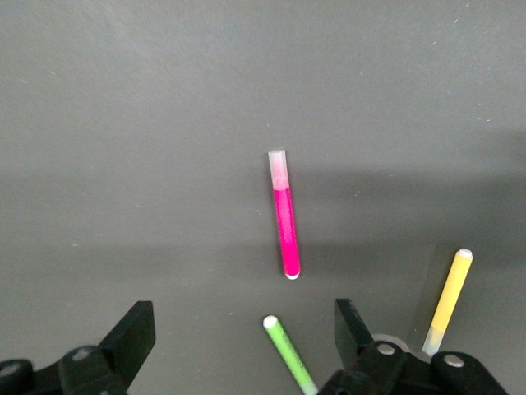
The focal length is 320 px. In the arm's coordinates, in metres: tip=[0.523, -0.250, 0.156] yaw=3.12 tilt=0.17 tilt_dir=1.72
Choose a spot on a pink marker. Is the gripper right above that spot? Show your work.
Pink marker: at (276, 156)
Spot straight below the gripper: (250, 222)
Error right in the picture ~ 0.027 m
Error up in the picture ~ 0.066 m
Picture right, in the arm's axes = (cos(yaw), sin(yaw)) = (cos(3.12), sin(3.12)) = (-1.000, 0.022)
Picture up, in the arm's axes = (-sin(yaw), cos(yaw)) = (-0.022, -1.000)
Move = error right * picture right + error up * picture up = 0.027 * (-1.000, 0.022) + 0.066 * (-0.022, -1.000) = (-0.028, -0.065) m
Goal = tip + move = (0.523, -0.250) + (-0.028, -0.065) = (0.495, -0.315) m
Length of the move = sqrt((-0.028)**2 + (-0.065)**2) = 0.071 m
Lined up (within 0.02 m)? 0.071 >= 0.02, so no
